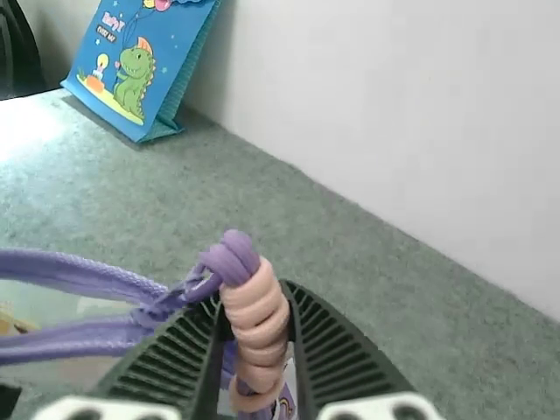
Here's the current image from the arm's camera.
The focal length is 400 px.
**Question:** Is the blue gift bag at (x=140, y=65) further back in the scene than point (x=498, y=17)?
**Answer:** Yes.

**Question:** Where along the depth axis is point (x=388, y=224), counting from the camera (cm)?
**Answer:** About 50.3 cm.

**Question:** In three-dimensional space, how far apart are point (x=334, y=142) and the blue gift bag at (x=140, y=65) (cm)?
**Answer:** About 28.5 cm.

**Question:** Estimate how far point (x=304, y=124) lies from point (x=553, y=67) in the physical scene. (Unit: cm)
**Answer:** About 27.6 cm.

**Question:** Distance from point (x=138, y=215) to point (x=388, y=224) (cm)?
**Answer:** About 30.2 cm.

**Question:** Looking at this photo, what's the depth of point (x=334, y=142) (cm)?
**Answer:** About 51.7 cm.

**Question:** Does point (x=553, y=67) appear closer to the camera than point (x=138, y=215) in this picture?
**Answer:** Yes.

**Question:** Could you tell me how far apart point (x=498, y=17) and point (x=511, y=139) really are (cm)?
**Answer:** About 11.7 cm.

